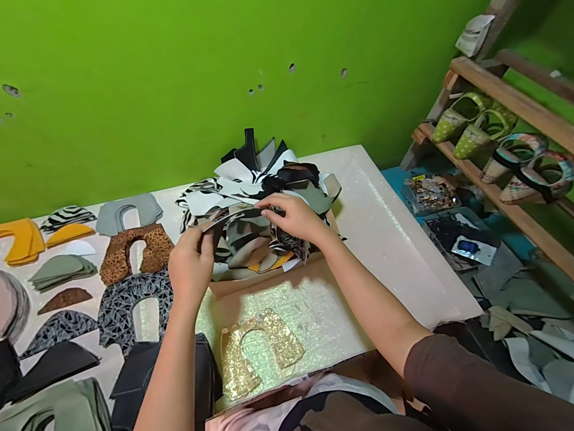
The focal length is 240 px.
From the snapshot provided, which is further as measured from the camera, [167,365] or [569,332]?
[569,332]

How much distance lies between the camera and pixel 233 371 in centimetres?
49.9

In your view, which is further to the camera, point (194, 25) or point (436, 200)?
point (436, 200)

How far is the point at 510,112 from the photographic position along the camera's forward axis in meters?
0.58

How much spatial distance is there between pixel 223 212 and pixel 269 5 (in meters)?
0.45

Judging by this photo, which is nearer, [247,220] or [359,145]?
[247,220]

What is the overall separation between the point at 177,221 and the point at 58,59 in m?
0.41

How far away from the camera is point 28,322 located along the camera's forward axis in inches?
21.47

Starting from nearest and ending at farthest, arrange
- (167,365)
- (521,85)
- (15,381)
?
(167,365), (15,381), (521,85)

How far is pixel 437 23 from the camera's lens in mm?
616

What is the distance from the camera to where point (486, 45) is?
64.4 cm

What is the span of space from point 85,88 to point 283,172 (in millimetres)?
451

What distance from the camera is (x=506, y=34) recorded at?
2.449ft

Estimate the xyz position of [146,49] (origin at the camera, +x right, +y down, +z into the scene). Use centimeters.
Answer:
(-27.9, -33.1, 48.6)

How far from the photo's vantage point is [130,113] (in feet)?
1.87

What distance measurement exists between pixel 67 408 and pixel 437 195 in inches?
42.75

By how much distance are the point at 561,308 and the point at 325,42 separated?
0.91m

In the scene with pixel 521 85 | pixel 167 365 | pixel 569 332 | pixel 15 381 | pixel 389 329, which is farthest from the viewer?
pixel 521 85

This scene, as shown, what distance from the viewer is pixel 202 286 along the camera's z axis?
0.36 metres

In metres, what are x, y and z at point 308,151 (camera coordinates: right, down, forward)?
(0.072, -0.215, 0.826)

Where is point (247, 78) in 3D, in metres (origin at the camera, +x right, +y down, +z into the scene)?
(-0.094, -0.326, 0.581)

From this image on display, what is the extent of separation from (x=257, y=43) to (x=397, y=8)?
33.5cm

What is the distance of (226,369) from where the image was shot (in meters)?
0.50
